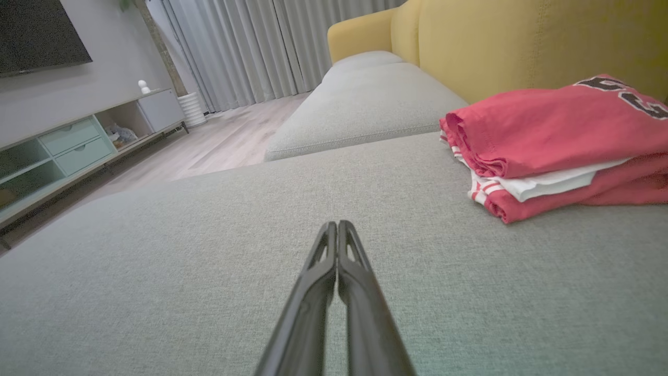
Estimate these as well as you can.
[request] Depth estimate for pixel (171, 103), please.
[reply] It's about 259.1 cm away.
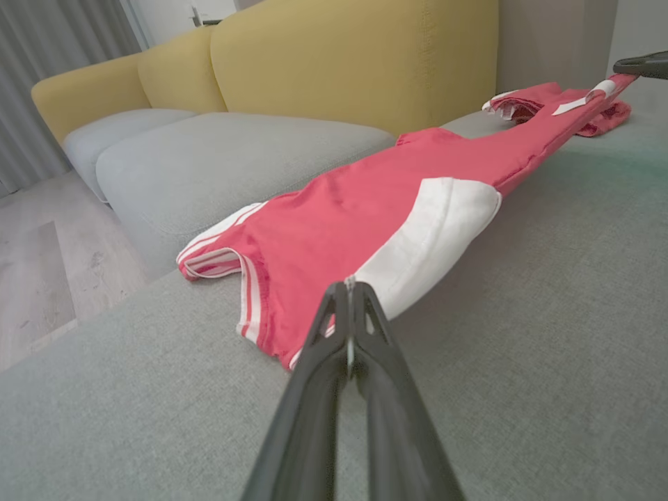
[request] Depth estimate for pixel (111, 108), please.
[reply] It's about 224.1 cm away.
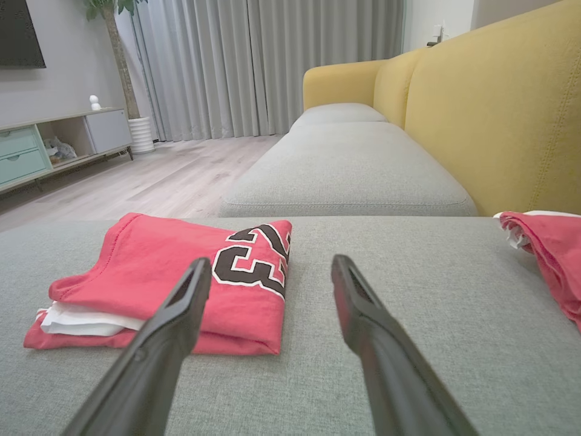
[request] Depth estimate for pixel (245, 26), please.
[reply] It's about 325.8 cm away.
